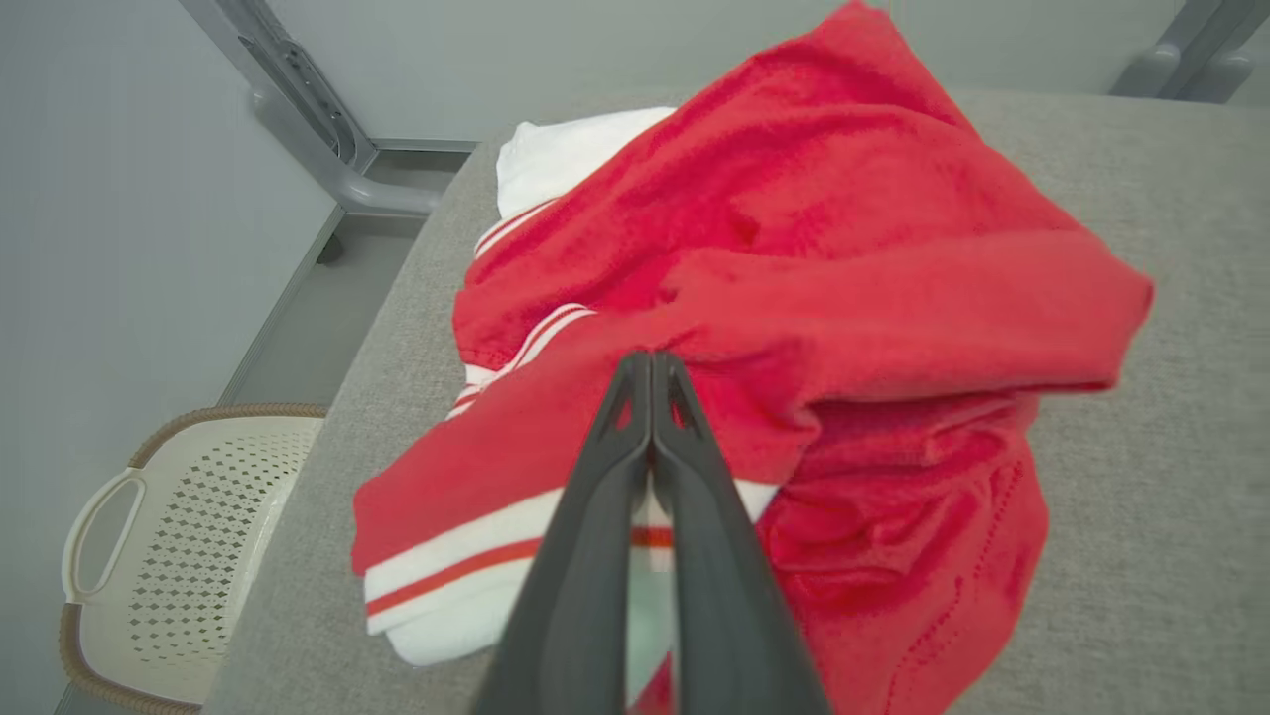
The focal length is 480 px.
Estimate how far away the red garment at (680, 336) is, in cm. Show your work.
Actual size ≈ 19.7 cm
Endpoints: (484, 253), (1038, 487)
Size in the image = √((1038 − 484)² + (487 − 253)²) = 601 px
Distance = focal length × actual size ÷ size in the image = 480 × 19.7 ÷ 601 = 15.7 cm
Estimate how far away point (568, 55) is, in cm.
55.2
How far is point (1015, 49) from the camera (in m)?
0.440
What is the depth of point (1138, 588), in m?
0.119
